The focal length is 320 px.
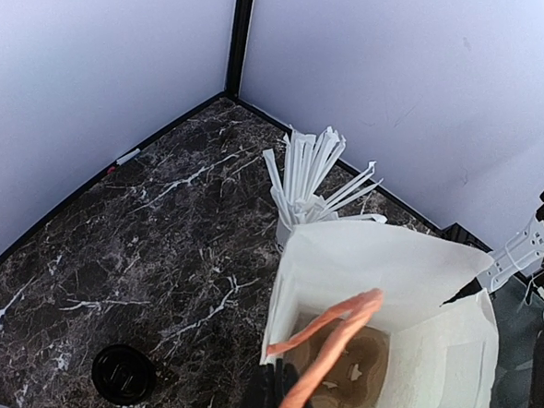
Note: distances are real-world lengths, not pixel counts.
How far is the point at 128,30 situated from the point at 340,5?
43.0 centimetres

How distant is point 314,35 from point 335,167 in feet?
1.043

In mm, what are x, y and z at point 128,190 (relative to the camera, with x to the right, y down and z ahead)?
(-296, -28, 609)

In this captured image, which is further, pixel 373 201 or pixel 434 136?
pixel 373 201

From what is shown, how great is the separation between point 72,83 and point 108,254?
1.037ft

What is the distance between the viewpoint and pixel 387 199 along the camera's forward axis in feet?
2.381

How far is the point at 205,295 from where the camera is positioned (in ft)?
1.697

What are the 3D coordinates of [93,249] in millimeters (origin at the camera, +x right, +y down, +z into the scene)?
(-332, 84, 521)

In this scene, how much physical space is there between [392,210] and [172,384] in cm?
58.5

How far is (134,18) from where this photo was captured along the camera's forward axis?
477 mm

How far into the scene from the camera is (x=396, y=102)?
2.111 feet

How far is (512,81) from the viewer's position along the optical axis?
452 mm

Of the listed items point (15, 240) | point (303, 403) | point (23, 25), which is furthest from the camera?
point (15, 240)

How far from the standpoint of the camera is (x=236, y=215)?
62.3cm

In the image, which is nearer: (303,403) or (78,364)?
(303,403)

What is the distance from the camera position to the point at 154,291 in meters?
0.504

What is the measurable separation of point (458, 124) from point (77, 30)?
29.34 inches

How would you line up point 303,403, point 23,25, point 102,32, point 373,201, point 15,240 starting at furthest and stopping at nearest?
point 373,201 → point 15,240 → point 102,32 → point 23,25 → point 303,403

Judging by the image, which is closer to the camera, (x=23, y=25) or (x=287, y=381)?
(x=287, y=381)

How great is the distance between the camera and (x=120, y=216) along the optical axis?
572mm

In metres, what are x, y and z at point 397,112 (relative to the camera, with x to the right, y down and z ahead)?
(0.284, -0.207, 0.656)

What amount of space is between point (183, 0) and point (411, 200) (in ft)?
2.373

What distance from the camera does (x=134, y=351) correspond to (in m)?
0.381
